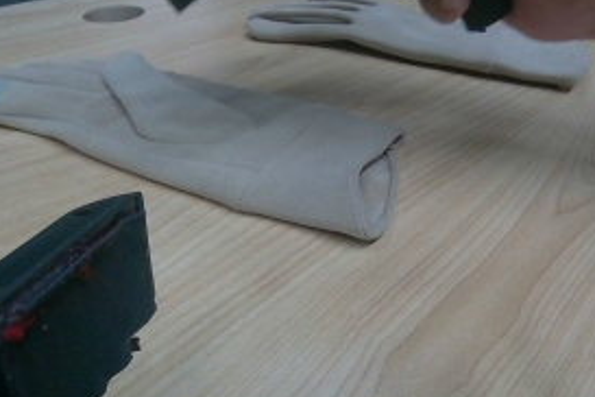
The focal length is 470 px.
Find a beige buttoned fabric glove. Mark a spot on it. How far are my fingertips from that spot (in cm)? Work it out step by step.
Where the fingertips would meet: pixel (378, 228), depth ~ 11.4 cm
Beige buttoned fabric glove: pixel (393, 29), depth ~ 34.3 cm
Ahead = object depth - fingertip depth = 34.3 - 11.4 = 22.9 cm
Right of the fingertips ~ 3.1 cm
Down from the fingertips ~ -12.9 cm
Straight-line distance = sqrt(ahead**2 + right**2 + down**2) = sqrt(22.9**2 + 3.1**2 + (-12.9)**2) = 26.5 cm
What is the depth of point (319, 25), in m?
0.352
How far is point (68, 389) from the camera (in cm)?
6.7
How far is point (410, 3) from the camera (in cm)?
45.0
